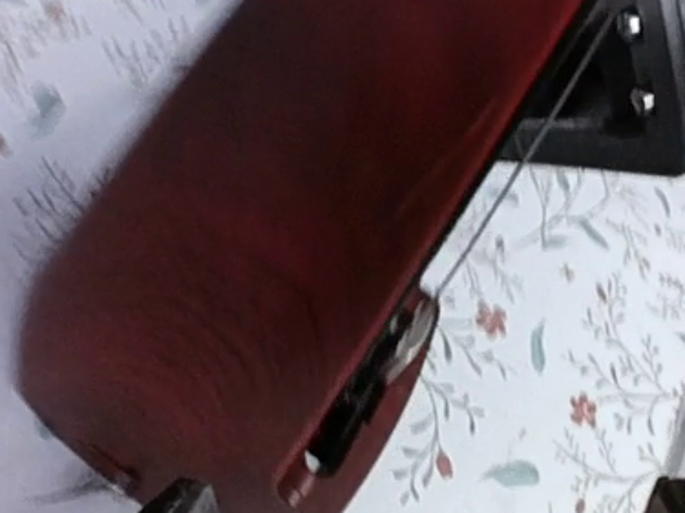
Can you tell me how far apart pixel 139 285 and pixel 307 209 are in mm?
44

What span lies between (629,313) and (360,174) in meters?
0.29

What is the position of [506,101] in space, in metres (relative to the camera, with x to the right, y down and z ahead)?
(0.019, -0.018, 0.070)

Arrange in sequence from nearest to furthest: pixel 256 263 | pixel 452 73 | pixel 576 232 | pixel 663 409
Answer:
pixel 452 73 < pixel 256 263 < pixel 663 409 < pixel 576 232

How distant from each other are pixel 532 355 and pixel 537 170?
0.13m

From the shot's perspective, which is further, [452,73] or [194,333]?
[194,333]

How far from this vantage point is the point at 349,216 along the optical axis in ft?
0.29

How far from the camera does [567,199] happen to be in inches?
14.10

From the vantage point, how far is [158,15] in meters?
0.29

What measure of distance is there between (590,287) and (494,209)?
0.07m

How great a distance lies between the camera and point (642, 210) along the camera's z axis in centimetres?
39.3

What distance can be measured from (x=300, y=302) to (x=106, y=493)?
12.1 centimetres

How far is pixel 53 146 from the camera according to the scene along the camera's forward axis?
0.23m

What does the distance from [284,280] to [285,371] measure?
0.02 metres

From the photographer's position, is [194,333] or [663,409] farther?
[663,409]

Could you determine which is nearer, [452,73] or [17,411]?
[452,73]

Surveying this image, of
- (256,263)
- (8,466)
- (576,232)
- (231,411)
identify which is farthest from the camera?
(576,232)

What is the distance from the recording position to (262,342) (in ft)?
0.36

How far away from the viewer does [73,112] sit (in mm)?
242

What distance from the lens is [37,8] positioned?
261 millimetres

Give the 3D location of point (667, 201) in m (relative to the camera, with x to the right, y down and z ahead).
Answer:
(0.241, -0.038, 0.417)

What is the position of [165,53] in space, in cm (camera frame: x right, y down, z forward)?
(-8.7, -9.5, 28.1)

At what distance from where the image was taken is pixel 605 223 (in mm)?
364
